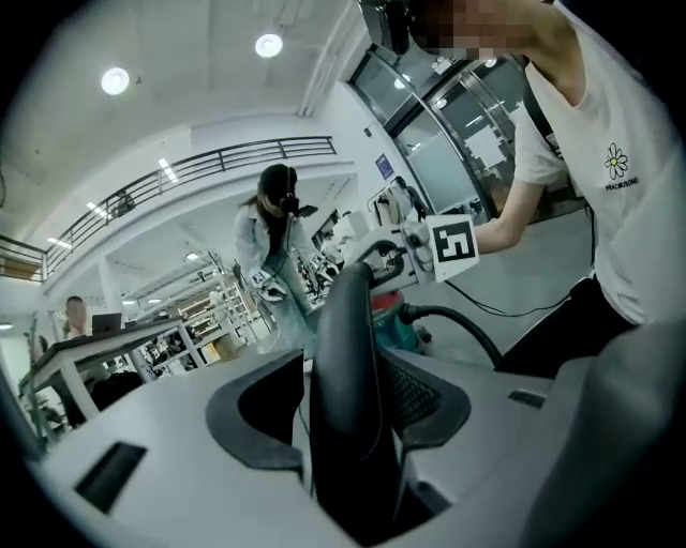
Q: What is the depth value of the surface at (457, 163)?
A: 77.1 in
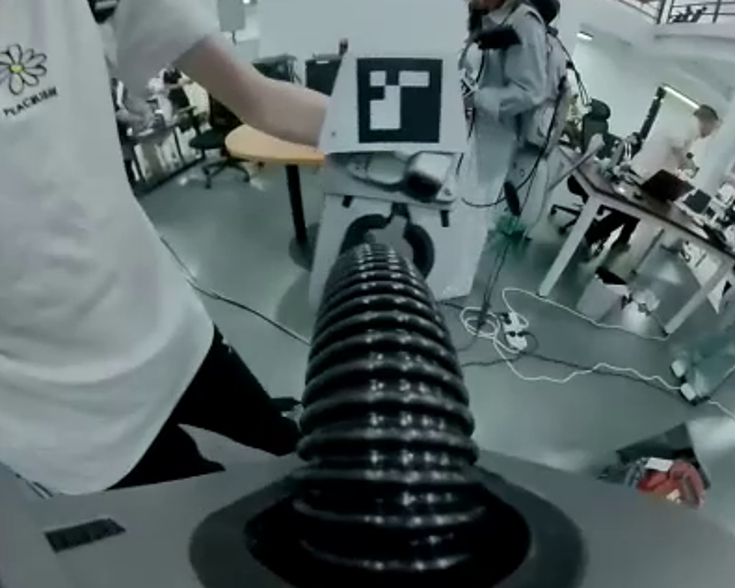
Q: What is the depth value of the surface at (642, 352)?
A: 49.5 in
